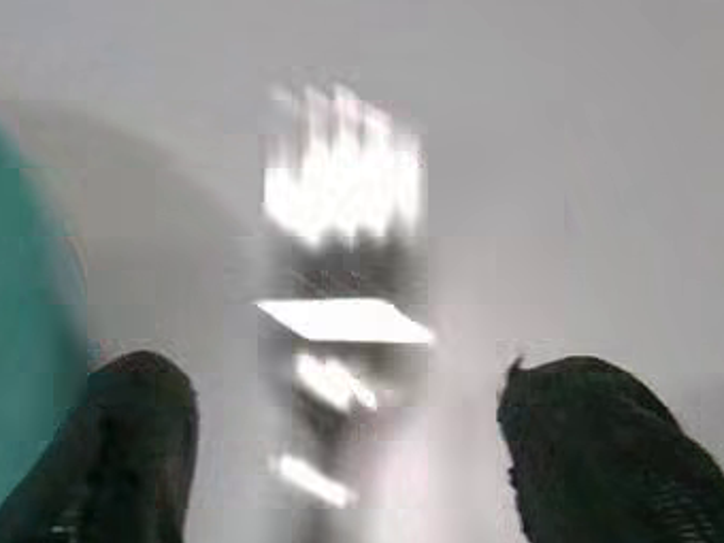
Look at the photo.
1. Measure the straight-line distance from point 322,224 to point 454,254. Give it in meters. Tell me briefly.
Point 454,254 lies at a distance from point 322,224 of about 0.024 m.
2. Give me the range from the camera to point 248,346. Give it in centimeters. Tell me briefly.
Seen from the camera, point 248,346 lies at a depth of 14.0 cm.
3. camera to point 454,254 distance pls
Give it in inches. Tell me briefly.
Point 454,254 has a depth from the camera of 5.9 in.
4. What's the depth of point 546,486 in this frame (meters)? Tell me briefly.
In camera coordinates, point 546,486 has a depth of 0.082 m.
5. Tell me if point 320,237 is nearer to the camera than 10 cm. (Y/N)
N
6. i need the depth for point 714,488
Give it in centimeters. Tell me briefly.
From where the picture was taken, point 714,488 is about 7.1 cm away.
